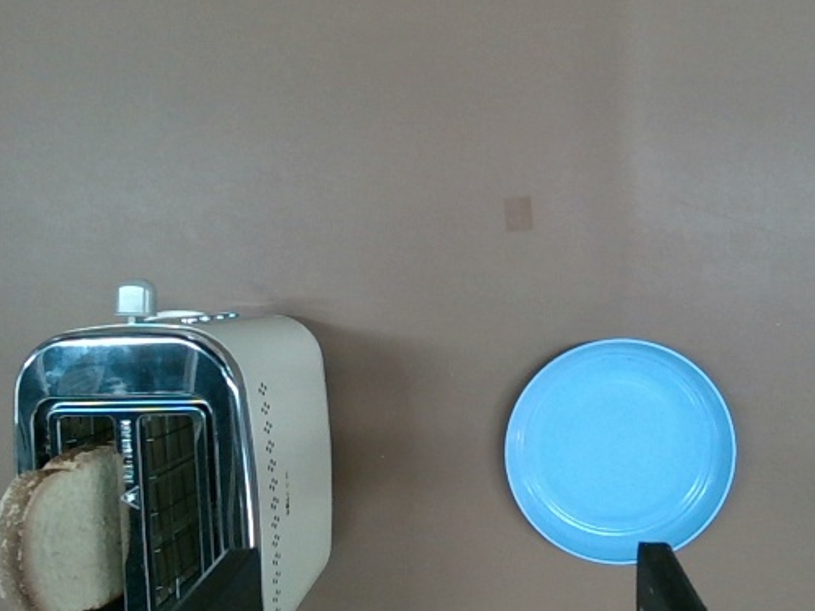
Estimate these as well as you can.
Query: If the arm reached for the image centre instead of the toaster, which way would it need to shift to reach the toaster, right or left?
Result: Left.
Query: Right or left: which direction should I push the toaster to close its gap with the photo's centre line?
Result: Right.
Query: With columns numbered from the left edge, is the column shift that would bring the blue plate seen at x=621, y=433 to the centre positive or negative?
Result: Negative.
